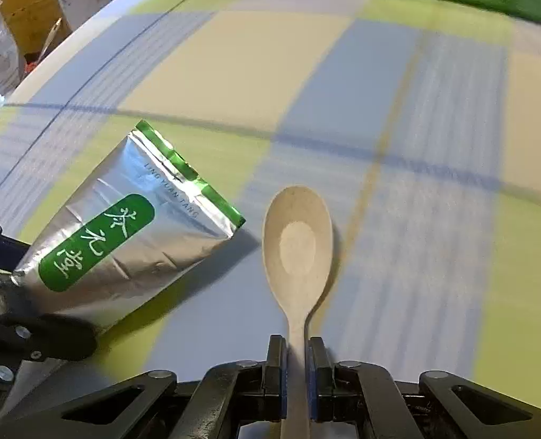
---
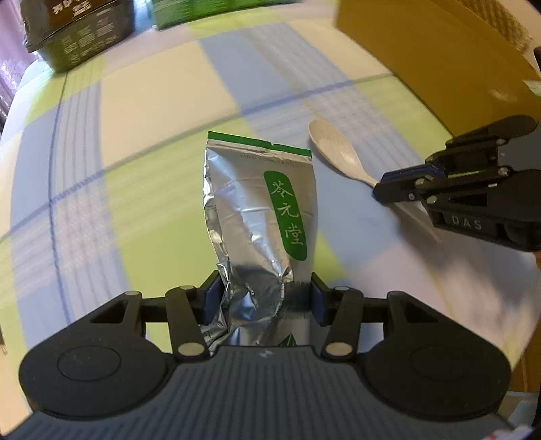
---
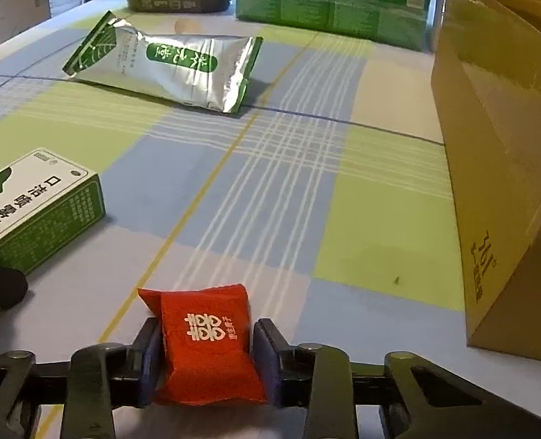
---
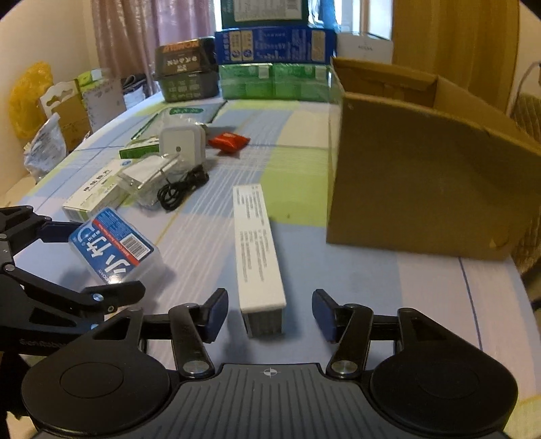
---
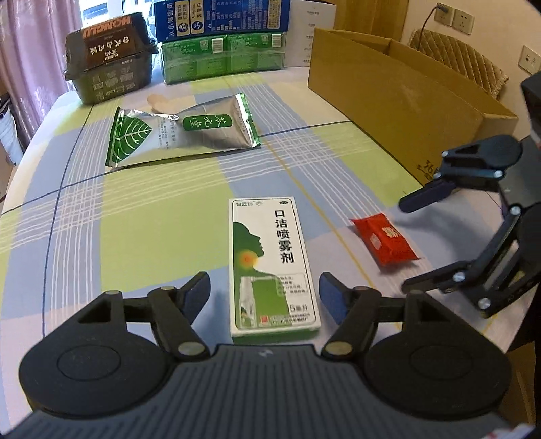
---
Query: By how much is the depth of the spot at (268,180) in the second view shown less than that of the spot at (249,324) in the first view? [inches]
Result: 1.5 inches
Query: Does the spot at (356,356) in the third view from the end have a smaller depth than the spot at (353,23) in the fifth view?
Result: yes
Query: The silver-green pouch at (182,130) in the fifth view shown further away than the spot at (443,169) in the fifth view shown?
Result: yes
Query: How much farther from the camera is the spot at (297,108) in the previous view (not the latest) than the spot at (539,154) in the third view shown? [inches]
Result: 14.5 inches
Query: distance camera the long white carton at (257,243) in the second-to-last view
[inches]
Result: 6.8 inches
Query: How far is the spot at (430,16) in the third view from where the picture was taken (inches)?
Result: 18.9 inches
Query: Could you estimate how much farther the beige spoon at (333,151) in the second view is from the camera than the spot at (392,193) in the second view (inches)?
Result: 1.4 inches
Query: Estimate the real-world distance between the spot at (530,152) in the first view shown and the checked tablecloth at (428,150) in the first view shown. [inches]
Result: 2.9 inches
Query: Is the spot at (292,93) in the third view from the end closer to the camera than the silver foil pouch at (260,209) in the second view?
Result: no
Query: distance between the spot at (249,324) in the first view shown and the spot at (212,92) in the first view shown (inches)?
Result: 7.6 inches
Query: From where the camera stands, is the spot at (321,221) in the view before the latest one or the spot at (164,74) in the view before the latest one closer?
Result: the spot at (321,221) in the view before the latest one
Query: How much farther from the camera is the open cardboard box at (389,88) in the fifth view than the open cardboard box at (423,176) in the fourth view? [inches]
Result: 4.8 inches
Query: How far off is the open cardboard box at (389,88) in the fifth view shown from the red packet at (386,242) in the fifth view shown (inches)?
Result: 8.6 inches
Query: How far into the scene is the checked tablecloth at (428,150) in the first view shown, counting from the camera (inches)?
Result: 9.1 inches
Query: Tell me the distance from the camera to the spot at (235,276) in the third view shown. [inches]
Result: 7.9 inches
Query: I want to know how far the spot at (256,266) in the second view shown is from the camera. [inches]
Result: 4.8 inches
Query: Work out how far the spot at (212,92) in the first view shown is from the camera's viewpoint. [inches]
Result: 11.8 inches
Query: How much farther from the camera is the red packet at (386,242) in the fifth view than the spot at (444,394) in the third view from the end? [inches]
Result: 4.8 inches
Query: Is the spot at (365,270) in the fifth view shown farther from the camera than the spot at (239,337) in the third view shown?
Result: yes
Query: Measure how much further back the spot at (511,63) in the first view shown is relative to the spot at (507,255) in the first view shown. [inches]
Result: 3.7 inches
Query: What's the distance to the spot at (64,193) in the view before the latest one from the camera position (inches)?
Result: 12.6 inches
